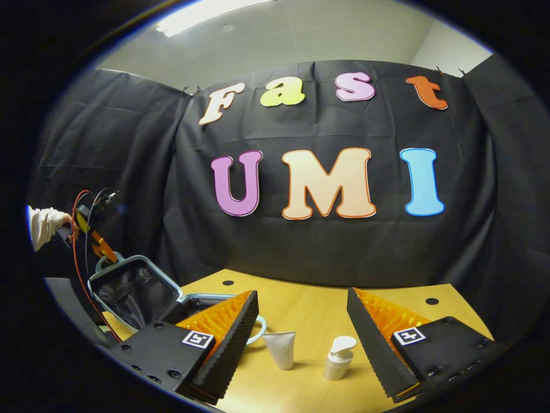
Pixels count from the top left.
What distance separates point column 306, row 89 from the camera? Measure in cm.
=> 78.7 centimeters
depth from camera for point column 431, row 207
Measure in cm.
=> 50.2 centimeters
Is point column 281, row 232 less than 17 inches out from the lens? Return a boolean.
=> false
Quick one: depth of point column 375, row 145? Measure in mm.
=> 628 millimeters
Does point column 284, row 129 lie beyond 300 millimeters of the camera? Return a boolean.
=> true
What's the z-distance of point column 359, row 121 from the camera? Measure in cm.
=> 66.7 centimeters
